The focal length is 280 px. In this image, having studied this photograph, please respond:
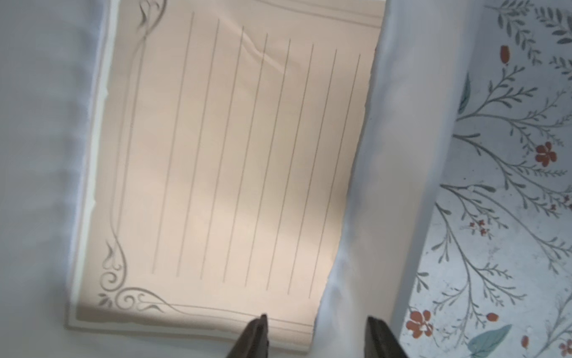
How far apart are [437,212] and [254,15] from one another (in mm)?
146

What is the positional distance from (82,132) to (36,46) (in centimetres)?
4.2

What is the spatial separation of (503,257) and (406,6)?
156 mm

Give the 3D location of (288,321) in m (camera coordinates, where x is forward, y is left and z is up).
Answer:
(0.163, -0.002, -0.076)

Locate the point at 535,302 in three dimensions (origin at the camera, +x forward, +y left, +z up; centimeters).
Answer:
(17.1, -16.7, -7.7)

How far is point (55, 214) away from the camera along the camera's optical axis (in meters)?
0.16

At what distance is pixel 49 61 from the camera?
150 mm

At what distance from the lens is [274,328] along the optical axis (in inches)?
6.46

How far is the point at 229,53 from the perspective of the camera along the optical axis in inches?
5.82

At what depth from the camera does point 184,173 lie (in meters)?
0.15

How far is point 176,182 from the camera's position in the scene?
0.509 feet

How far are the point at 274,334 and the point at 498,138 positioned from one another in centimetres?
17.2

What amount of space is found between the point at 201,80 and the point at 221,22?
0.03 metres

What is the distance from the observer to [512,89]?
154 millimetres

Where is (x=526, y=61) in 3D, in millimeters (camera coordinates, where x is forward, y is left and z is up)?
(152, -145, 66)

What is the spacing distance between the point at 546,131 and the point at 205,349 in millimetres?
239

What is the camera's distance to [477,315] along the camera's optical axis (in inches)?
6.79

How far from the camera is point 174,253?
159 millimetres
